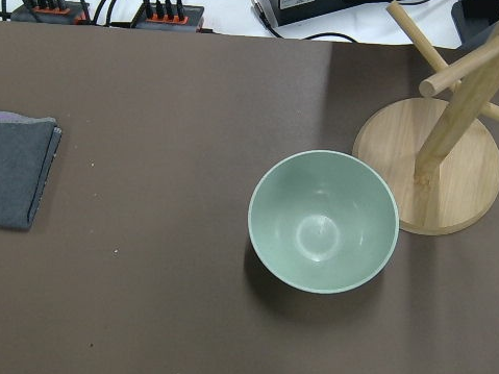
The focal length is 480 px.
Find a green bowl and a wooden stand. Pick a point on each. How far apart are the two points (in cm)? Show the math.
Green bowl: at (322, 214), depth ~ 48.0 cm
Wooden stand: at (429, 146), depth ~ 44.4 cm
Offset in the image plane ~ 11.4 cm
Depth offset = 48.0 - 44.4 = 3.6 cm
Distance = sqrt(offset in the image plane**2 + depth offset**2) = sqrt(11.4**2 + 3.6**2) = 12.0 cm
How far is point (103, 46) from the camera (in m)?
0.573
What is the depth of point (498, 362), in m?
0.438
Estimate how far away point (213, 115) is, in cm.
53.6
